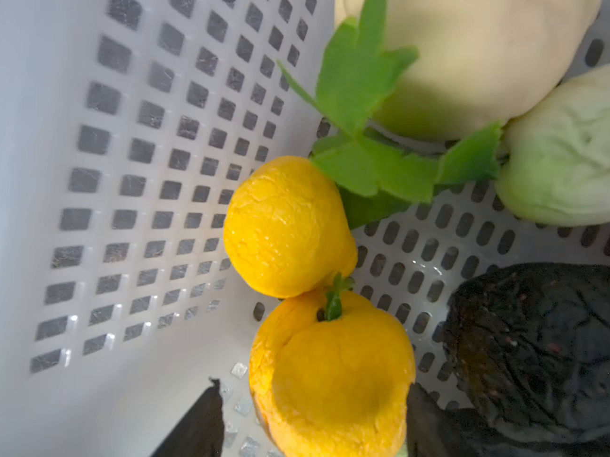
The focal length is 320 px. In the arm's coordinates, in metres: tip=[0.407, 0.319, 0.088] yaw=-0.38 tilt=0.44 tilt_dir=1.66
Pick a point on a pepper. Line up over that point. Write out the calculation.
Pepper: pixel (331, 416)
Spot straight below the gripper: (313, 393)
Gap right in the image ≈ 0.006 m
Gap up in the image ≈ -0.006 m
Image right, in the arm's axes = (cos(yaw), sin(yaw)) = (cos(-0.38), sin(-0.38)) = (0.929, -0.371)
Image up, in the arm's axes = (-sin(yaw), cos(yaw)) = (0.371, 0.929)
Move = gap right · image right + gap up · image up = 0.006 · (0.929, -0.371) + (-0.006) · (0.371, 0.929) = (0.003, -0.008) m
Target = tip + move = (0.407, 0.319) + (0.003, -0.008) = (0.410, 0.311) m
Length of the move = √(0.003² + (-0.008)²) = 0.009 m
Lined up before the move (within 0.02 m)? 0.009 < 0.02, so yes
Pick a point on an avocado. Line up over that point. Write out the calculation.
Avocado: pixel (581, 353)
Spot straight below the gripper: (313, 393)
Gap right in the image ≈ 0.077 m
Gap up in the image ≈ 0.016 m
Image right, in the arm's axes = (cos(yaw), sin(yaw)) = (cos(-0.38), sin(-0.38)) = (0.929, -0.371)
Image up, in the arm's axes = (-sin(yaw), cos(yaw)) = (0.371, 0.929)
Move = gap right · image right + gap up · image up = 0.077 · (0.929, -0.371) + 0.016 · (0.371, 0.929) = (0.077, -0.014) m
Target = tip + move = (0.407, 0.319) + (0.077, -0.014) = (0.484, 0.305) m
Length of the move = √(0.077² + (-0.014)²) = 0.078 m
Lined up before the move (within 0.02 m)? 0.078 ≥ 0.02, so no
